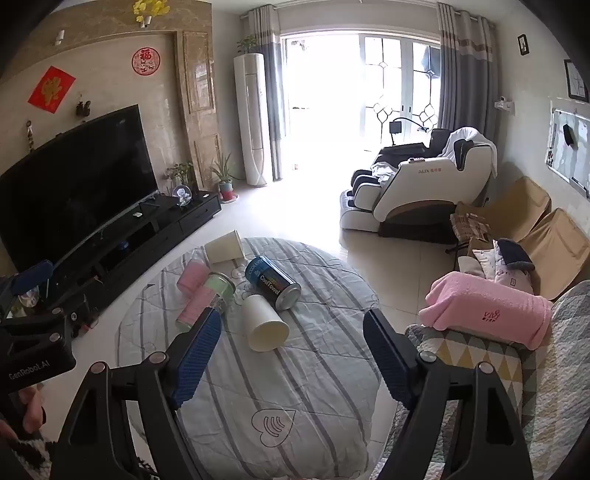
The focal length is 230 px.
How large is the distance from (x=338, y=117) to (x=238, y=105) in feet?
4.236

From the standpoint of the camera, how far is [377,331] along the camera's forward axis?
0.314ft

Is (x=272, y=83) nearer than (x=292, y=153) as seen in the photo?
Yes

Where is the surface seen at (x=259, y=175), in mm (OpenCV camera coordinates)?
(-397, -974, 2749)

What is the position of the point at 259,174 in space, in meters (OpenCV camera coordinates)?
(-0.396, -0.990, 2.735)

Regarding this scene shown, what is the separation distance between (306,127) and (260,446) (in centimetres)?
332.0

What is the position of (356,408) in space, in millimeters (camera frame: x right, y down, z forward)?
(100, 237, 277)

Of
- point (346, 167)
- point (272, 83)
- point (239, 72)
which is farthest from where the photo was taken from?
point (346, 167)

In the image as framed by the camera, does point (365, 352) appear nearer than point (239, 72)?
Yes

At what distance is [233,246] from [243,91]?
7.924 ft

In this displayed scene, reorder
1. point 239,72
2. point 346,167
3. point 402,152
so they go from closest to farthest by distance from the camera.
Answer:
1. point 402,152
2. point 239,72
3. point 346,167

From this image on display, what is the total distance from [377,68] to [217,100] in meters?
1.899

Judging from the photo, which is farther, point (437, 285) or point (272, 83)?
point (272, 83)

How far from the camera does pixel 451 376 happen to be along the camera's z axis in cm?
6.0

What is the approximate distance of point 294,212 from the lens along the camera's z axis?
86.63 inches

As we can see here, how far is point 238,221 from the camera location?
2120mm

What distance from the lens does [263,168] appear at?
2.699 metres

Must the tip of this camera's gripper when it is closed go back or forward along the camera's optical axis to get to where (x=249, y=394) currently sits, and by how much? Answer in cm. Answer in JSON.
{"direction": "forward", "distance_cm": 17.3}

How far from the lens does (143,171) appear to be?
1.523 meters

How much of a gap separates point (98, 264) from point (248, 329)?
1535 millimetres

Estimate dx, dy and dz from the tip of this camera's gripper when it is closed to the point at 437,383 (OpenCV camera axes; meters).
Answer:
(0.050, 0.009, -0.072)

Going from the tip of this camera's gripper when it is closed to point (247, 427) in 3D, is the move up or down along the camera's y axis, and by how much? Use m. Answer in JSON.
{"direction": "down", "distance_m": 0.220}

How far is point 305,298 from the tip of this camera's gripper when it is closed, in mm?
336

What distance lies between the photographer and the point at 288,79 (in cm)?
231.9

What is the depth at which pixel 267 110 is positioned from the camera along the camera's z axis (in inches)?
93.60

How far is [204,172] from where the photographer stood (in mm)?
2263

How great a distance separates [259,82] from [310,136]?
1109 mm
